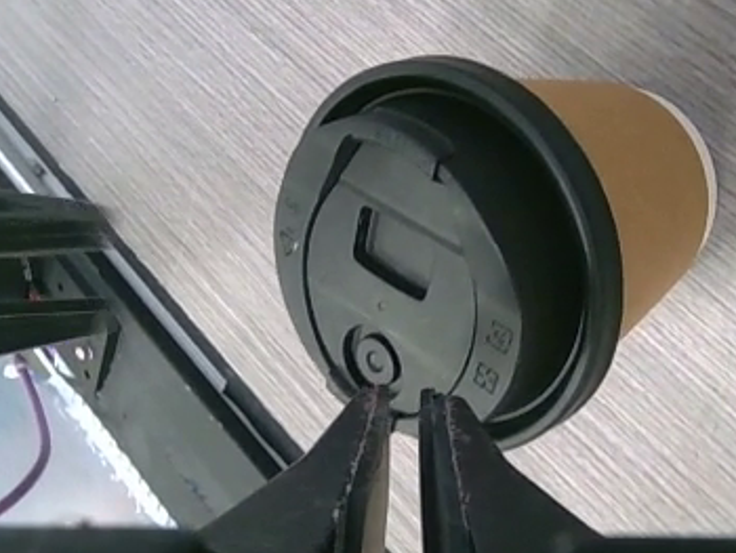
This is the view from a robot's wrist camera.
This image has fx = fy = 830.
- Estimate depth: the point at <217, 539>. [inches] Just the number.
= 3.1
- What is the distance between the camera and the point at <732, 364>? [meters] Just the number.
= 0.234
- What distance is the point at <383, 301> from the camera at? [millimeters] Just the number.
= 176
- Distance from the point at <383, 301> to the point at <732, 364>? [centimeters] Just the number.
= 12.1
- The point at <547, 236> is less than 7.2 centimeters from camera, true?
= no
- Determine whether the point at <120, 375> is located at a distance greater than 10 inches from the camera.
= yes
